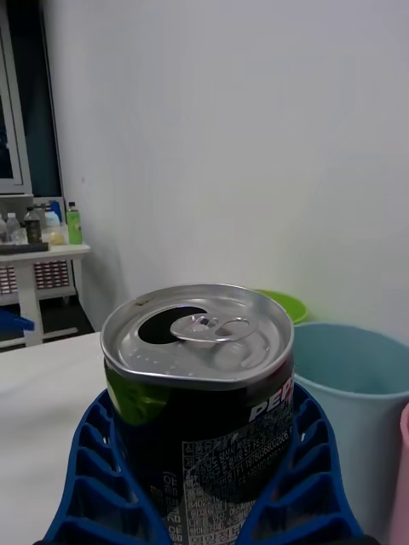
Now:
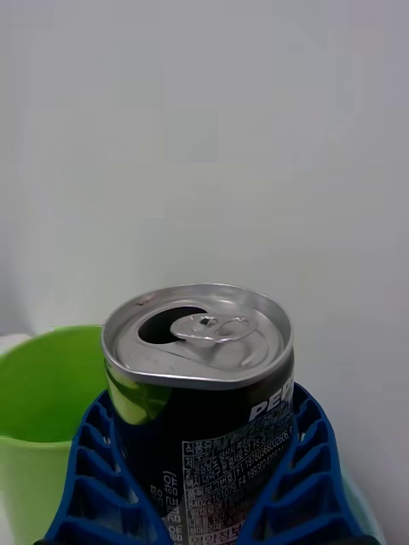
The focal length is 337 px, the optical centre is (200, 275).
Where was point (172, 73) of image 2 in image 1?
[314, 139]
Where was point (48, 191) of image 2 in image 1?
[214, 211]
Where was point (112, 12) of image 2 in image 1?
[275, 106]
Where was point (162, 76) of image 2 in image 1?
[307, 140]
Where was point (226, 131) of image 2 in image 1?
[346, 169]
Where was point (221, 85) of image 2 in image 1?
[344, 145]
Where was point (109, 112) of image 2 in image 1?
[269, 160]
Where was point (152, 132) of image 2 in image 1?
[299, 171]
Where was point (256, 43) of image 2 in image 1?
[364, 125]
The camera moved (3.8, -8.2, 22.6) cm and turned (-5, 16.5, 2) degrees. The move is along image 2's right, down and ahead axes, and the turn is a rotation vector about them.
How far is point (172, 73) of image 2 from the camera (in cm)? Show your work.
In image 1: (314, 139)
Lens distortion: small
Without the rotation = (314, 139) rotated by (5, -16.5, -2) degrees = (210, 109)
Shift in x = 210 - 172 = 38 px
Pixels from centre = 210 - 200 = 10 px
Depth = (focal length × move right - pixels from centre × move ahead) / shift = (337 × 3.8 - 10 × 22.6) / 38 = (1280.6 - 226) / 38 = 1054.6 / 38 = 27.8 cm
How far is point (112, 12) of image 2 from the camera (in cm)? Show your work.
In image 1: (275, 106)
Lens distortion: too large to triangulate
Depth ≈ 30.6 cm
